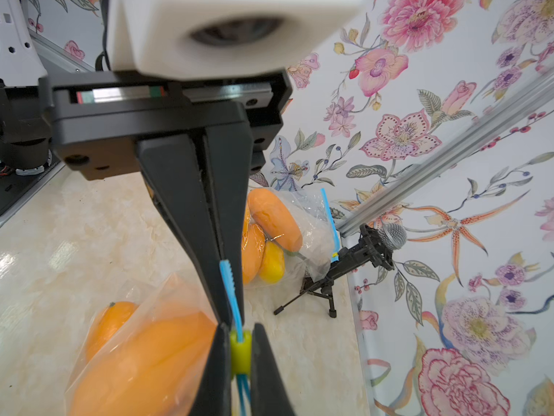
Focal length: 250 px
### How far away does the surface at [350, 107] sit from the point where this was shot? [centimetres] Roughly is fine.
It's about 61 cm away.

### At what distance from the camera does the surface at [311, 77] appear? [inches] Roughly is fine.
Close to 22 in.

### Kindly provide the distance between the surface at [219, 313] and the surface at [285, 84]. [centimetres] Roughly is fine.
Somewhere around 9 cm.

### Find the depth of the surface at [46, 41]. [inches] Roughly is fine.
It's about 20 in away.

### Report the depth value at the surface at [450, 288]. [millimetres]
It's roughly 552 mm from the lens.

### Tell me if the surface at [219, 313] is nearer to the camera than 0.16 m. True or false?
true

